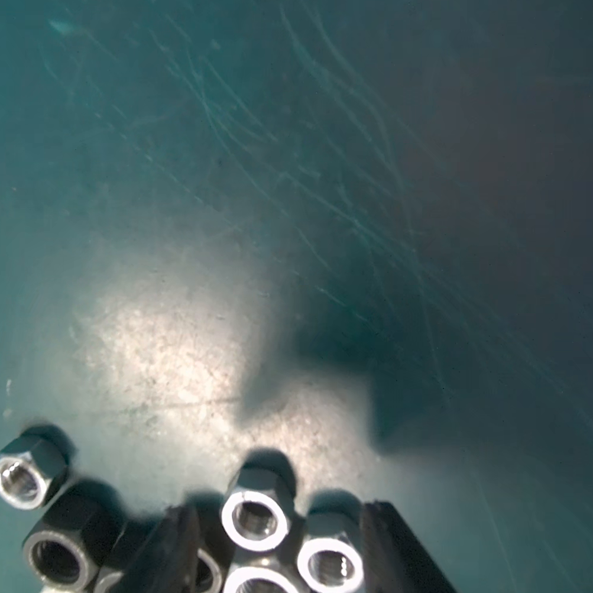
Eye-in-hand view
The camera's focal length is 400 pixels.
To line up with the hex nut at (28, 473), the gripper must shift left.
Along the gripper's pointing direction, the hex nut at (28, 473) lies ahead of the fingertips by 1.2 inches.
